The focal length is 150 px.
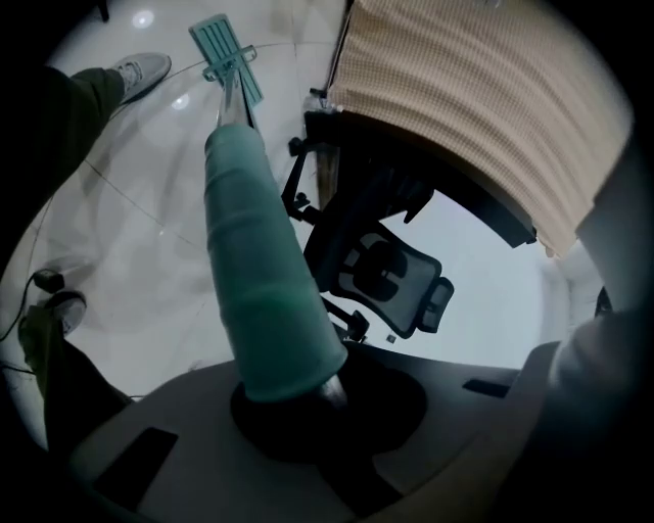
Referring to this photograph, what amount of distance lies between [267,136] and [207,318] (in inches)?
40.81

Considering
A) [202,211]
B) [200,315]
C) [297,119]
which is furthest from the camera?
[200,315]

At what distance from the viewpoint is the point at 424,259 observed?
2.755 ft

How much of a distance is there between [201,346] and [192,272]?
647 mm

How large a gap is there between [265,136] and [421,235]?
1.74 metres

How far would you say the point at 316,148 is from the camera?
74.6 cm

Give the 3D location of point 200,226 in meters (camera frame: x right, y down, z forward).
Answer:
(-0.508, -0.143, 0.513)

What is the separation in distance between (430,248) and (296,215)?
156.0cm

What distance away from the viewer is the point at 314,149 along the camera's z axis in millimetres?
741

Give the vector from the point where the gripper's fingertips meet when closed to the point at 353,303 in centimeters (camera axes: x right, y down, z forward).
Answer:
(26.6, 39.0, 146.2)

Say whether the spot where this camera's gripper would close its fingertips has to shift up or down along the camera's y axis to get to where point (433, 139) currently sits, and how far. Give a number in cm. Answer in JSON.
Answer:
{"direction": "up", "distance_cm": 63.4}

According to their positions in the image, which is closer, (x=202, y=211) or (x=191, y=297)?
(x=202, y=211)

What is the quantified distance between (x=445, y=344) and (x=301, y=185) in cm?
211.8

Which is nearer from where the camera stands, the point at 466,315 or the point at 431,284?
the point at 431,284

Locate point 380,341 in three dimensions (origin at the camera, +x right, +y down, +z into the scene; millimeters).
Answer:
(565, 845, 1471)

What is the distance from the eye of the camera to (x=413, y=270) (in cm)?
81.9

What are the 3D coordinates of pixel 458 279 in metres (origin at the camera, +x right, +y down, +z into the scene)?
(1.469, 0.198, 1.416)

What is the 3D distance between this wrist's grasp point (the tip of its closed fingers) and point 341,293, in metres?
0.68

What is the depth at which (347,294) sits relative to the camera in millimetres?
774

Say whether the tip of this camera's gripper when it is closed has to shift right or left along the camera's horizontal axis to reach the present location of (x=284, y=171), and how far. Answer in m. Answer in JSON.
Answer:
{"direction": "left", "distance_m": 0.238}

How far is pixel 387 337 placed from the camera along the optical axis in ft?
4.83

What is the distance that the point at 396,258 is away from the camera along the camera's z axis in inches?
31.96

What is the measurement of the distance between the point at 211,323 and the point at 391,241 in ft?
4.01

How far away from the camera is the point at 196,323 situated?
0.70 metres

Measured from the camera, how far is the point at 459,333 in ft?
4.38

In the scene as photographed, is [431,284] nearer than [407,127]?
No

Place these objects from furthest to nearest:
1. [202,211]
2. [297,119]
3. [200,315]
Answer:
[200,315] > [297,119] > [202,211]
